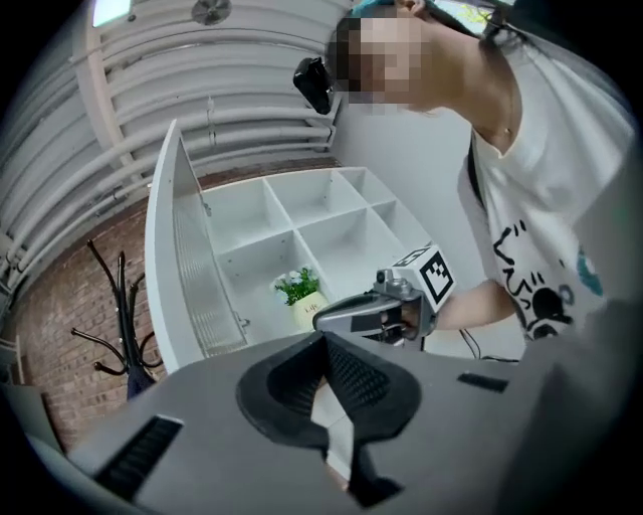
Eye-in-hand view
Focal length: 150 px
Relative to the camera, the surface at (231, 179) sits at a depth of 98 cm.
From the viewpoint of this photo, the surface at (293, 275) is 46 cm away.
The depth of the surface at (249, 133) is 84 cm.
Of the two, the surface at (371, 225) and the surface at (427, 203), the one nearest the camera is the surface at (371, 225).
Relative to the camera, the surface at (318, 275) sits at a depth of 46 cm.
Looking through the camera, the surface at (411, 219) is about 82 cm away.
